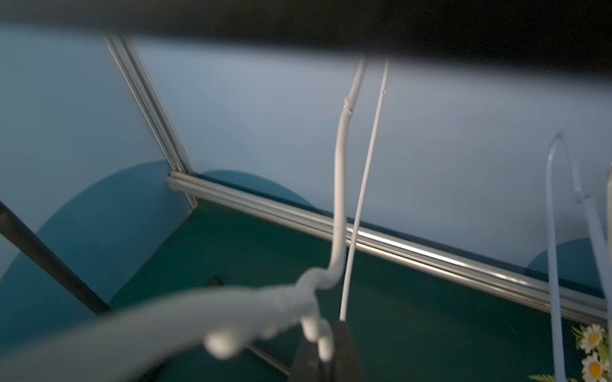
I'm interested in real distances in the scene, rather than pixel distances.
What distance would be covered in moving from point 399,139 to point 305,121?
169 mm

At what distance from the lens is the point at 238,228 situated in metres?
0.814

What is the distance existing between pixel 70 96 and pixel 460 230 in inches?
29.75

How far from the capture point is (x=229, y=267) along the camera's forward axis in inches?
29.14

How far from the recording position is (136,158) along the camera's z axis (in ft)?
2.509

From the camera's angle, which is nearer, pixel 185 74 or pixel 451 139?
pixel 451 139

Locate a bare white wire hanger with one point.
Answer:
(339, 187)

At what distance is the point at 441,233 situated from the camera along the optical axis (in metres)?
0.586

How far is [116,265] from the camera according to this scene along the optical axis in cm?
76.8

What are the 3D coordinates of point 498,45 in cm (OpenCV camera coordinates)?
(2.8, -2.0, 4.4)

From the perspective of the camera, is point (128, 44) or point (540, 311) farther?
point (128, 44)

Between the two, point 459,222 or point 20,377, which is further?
point 459,222

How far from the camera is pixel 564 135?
0.371m

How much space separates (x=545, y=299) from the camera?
523mm

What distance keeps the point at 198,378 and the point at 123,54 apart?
1.964 feet

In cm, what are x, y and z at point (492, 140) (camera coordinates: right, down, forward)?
(25.3, -6.5, 42.4)

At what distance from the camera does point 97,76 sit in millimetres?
649

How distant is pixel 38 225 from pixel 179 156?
312 millimetres
